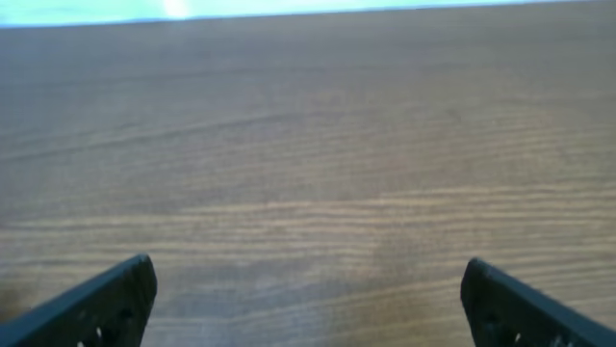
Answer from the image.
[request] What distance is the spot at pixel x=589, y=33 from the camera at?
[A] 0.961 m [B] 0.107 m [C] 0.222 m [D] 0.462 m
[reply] D
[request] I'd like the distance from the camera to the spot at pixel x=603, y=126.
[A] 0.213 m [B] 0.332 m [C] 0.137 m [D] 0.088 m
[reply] B
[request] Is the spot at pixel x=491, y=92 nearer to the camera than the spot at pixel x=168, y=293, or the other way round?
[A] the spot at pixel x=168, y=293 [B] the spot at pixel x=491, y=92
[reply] A
